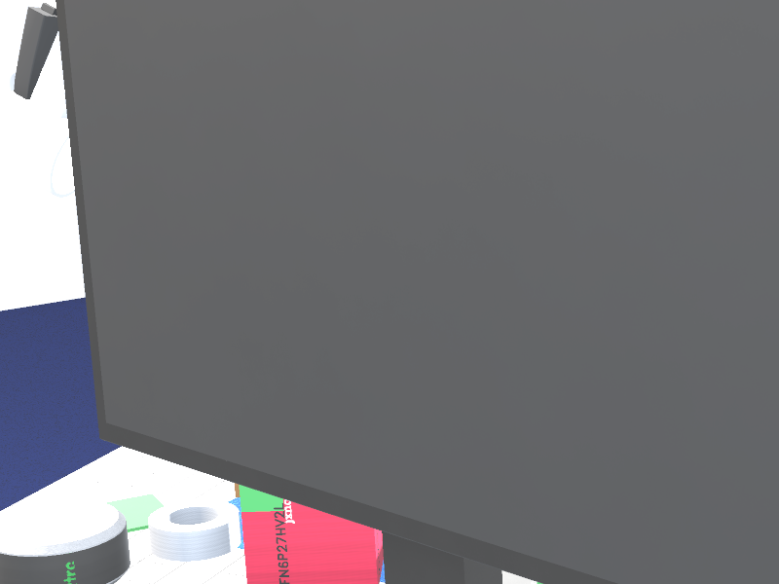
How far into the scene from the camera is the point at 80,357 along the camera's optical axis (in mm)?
4142

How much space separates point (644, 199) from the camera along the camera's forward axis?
70.2cm

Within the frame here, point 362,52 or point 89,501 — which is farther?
point 89,501

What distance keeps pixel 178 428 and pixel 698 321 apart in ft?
1.186

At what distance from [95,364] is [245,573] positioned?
16.3cm

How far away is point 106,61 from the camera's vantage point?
3.106 feet

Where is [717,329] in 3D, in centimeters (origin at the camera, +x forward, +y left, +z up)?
(68.9, -12.4, -1.4)

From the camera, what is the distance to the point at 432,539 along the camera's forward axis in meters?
0.835

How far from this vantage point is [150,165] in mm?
937

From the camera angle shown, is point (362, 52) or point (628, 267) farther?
point (362, 52)

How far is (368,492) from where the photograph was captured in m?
0.861

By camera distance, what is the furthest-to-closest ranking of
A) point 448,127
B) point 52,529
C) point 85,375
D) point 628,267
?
point 85,375, point 52,529, point 448,127, point 628,267

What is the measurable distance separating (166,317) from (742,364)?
0.368 metres

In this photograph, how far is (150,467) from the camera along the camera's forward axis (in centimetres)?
128.4

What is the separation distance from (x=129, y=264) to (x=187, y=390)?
76 mm

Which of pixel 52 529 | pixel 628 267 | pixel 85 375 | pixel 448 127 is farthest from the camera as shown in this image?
pixel 85 375

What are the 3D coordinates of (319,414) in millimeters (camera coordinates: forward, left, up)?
(876, 34, -59)

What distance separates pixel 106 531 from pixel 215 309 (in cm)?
21.1

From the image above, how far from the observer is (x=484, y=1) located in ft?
2.436

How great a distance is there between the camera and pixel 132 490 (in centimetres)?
123.9

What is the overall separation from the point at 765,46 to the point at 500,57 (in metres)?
0.130

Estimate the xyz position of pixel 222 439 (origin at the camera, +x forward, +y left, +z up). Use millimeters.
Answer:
(940, 86, -76)
